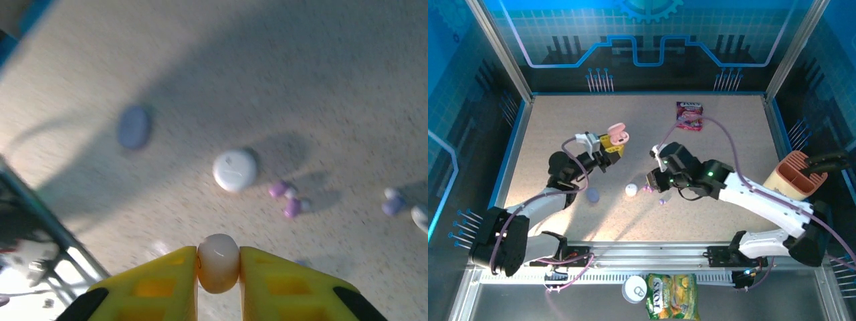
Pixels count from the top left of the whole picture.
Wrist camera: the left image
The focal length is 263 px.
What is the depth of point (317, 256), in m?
0.265
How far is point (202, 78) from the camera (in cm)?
35.6
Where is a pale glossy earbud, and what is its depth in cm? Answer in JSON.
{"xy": [218, 261], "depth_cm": 8.3}
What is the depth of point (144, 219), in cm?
33.0
